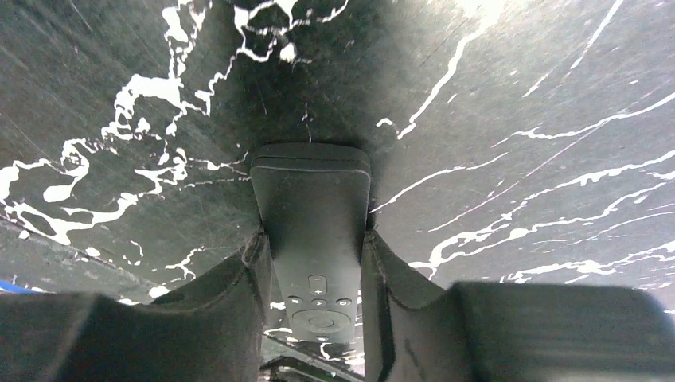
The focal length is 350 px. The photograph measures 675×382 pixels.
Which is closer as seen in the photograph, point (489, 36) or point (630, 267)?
point (489, 36)

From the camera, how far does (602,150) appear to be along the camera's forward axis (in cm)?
11.5

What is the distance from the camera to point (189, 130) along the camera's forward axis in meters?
0.11

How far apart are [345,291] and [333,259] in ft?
0.09

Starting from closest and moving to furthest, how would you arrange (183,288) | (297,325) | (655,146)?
(183,288)
(655,146)
(297,325)

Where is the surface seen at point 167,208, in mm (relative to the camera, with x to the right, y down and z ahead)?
(-69, 6, 139)

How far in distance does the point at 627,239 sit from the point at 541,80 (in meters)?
0.11

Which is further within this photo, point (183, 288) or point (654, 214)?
point (654, 214)

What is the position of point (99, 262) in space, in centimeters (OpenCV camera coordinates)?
(-12.1, 3.4, 17.3)

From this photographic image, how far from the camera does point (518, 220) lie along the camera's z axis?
14.4 centimetres

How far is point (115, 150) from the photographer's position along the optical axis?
0.380 feet

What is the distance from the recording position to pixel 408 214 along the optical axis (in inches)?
5.57

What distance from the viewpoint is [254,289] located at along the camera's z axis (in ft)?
0.30

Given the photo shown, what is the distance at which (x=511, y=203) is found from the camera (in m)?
0.14

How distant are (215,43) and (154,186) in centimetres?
6.6

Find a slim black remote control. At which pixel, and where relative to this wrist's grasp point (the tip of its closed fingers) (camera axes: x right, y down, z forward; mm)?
(314, 199), offset (0, -16, -31)

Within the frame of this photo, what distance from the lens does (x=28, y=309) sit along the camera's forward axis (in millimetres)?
32

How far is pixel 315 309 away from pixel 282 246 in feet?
0.18
